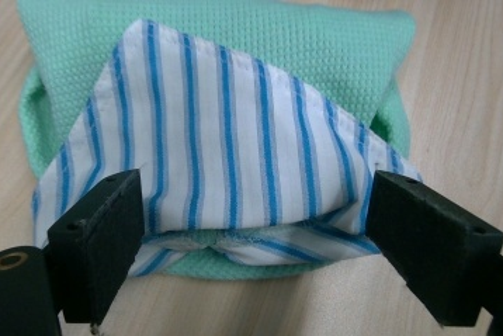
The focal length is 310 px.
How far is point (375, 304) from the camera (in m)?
0.128
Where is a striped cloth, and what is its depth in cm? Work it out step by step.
Pixel: (256, 159)
Endpoints: (74, 125), (363, 226)
Apparent size = sqrt((363 - 74)^2 + (226 - 125)^2) = 306 px
Real size ≈ 10.1 cm
Distance from the camera = focal length * real size / apparent size = 310 * 10.1 / 306 = 10.2 cm
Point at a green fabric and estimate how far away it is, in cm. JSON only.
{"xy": [342, 47], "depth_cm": 11.8}
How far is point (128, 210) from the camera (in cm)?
8.3
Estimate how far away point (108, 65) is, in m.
0.097
